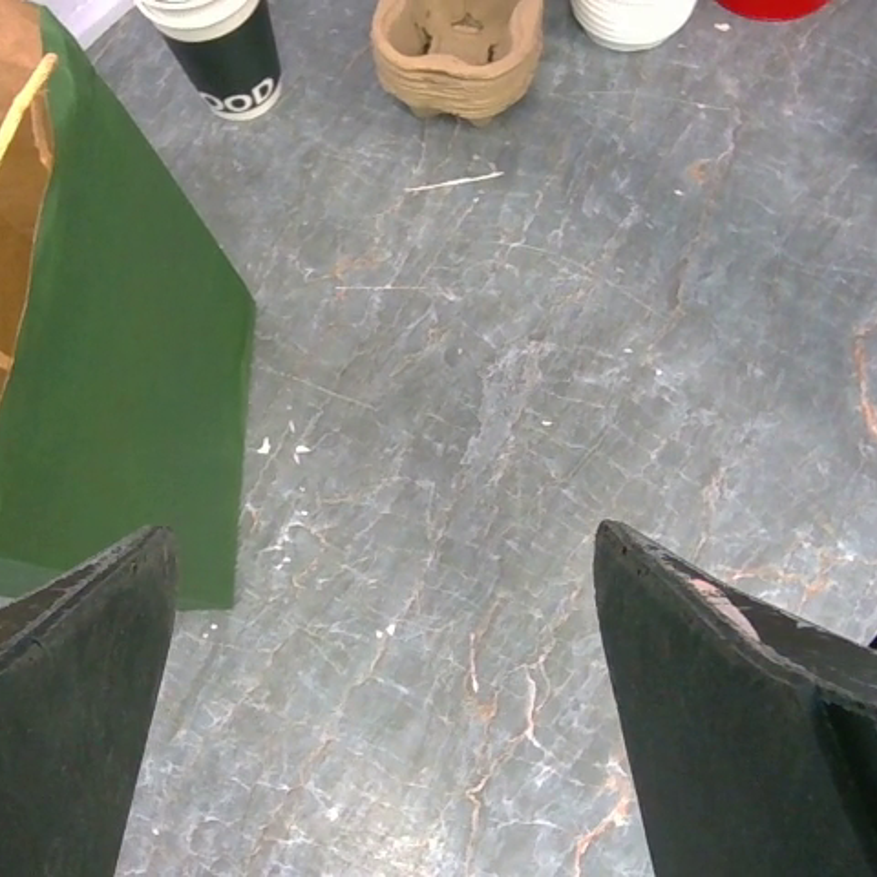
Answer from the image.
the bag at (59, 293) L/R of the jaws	left
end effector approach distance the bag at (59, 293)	0.140 metres
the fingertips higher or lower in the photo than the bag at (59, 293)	lower
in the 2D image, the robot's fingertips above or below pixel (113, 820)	above
